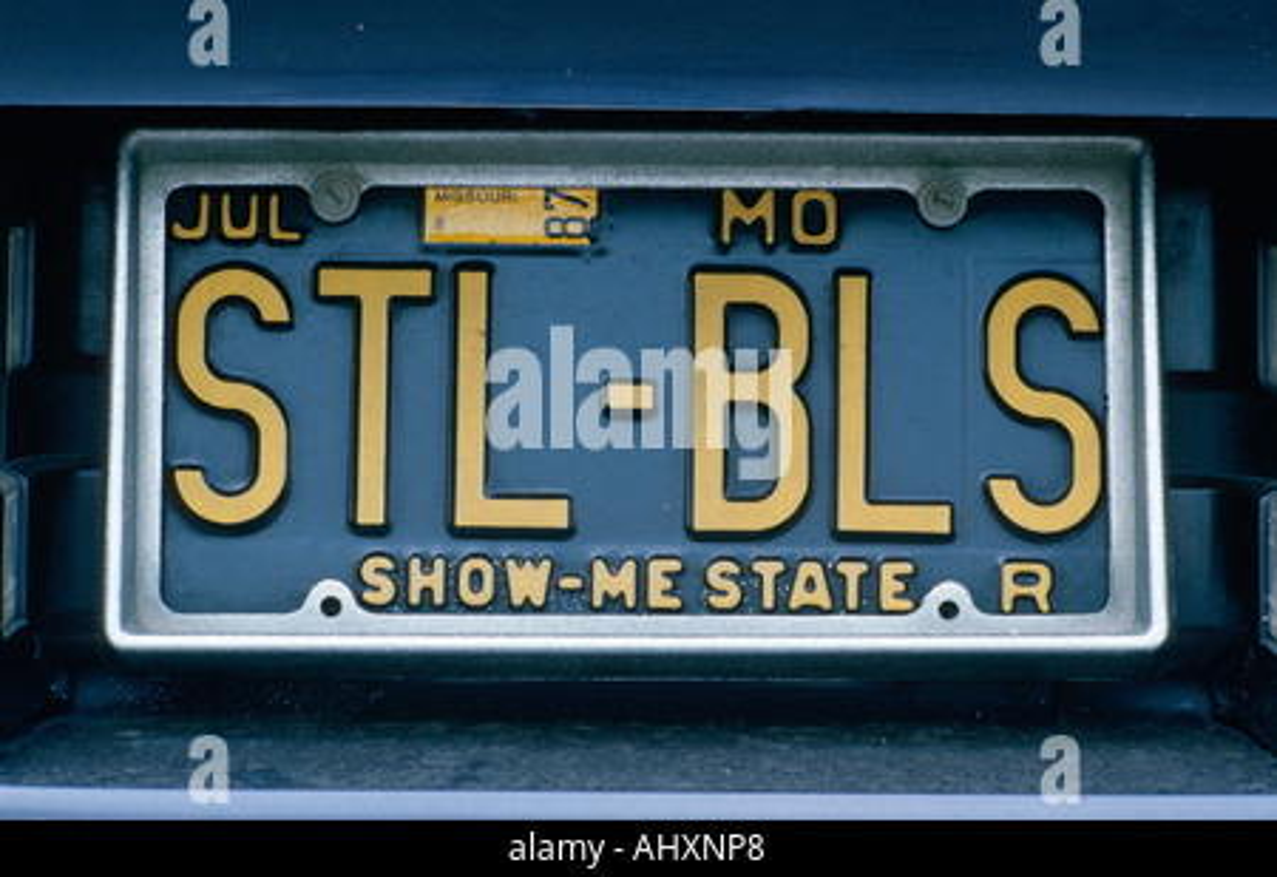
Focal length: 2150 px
**How far from the camera would you say the yellow sticker at (509, 217) is? Give it in inches.**
The yellow sticker at (509, 217) sits about 25.2 in away.

**Longest side of the yellow sticker at (509, 217) — how long? Give it in inches.**
That's around 2.0 in.

**depth of the license plate at (634, 404)
Give it in inches.**
Around 25.1 in.

**How far does the camera sit from the metal frame at (642, 634)? Give it in inches.**
It's 25.0 in away.

**Can you estimate how far the yellow sticker at (509, 217) is from the license plate at (634, 404)? Give it in inches.**
My estimate is 2.6 in.

